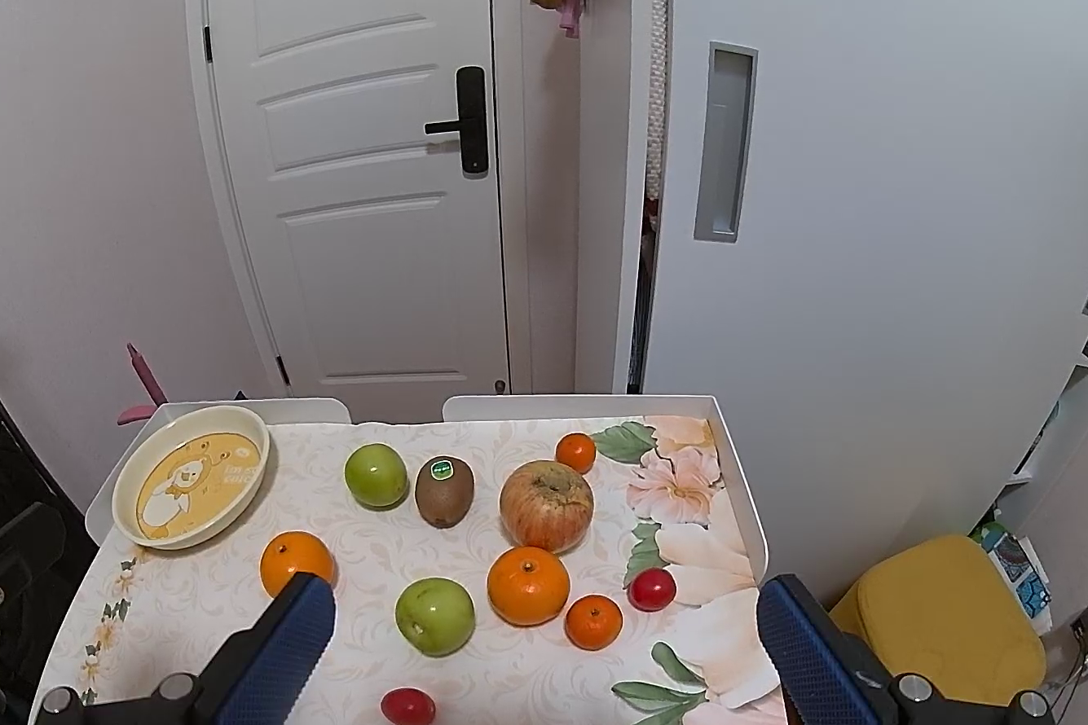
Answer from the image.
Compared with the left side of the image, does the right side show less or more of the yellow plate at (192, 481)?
Less.
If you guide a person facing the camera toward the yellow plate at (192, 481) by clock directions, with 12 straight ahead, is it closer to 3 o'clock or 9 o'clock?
3 o'clock.
